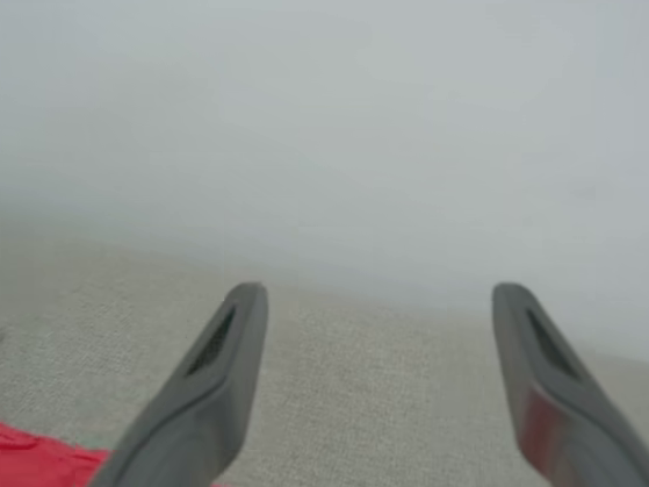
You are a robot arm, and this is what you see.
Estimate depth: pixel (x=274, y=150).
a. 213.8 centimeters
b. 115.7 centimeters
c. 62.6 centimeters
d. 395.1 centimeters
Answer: c. 62.6 centimeters
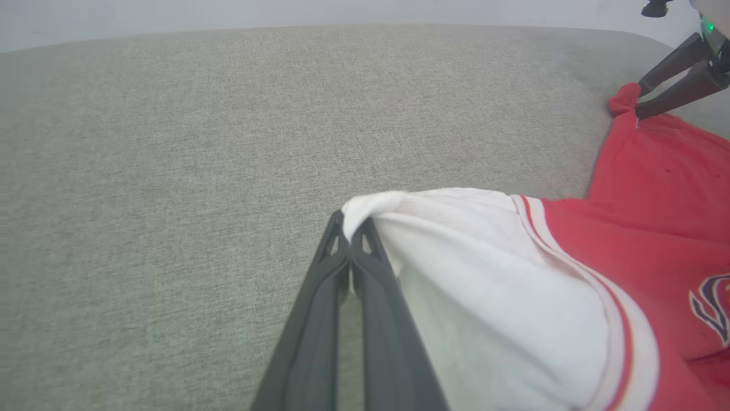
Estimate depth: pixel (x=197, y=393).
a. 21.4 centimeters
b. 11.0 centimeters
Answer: b. 11.0 centimeters
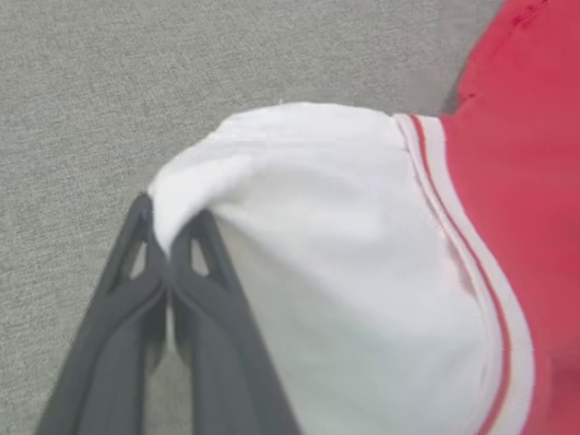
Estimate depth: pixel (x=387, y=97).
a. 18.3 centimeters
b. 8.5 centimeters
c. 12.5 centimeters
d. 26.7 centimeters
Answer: d. 26.7 centimeters
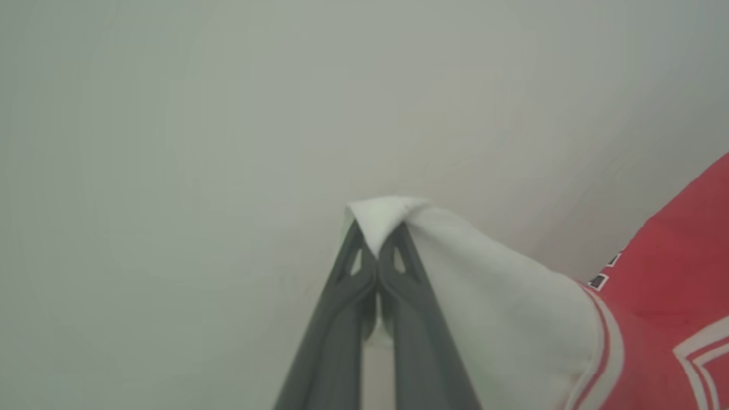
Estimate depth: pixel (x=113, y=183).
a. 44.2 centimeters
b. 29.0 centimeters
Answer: b. 29.0 centimeters
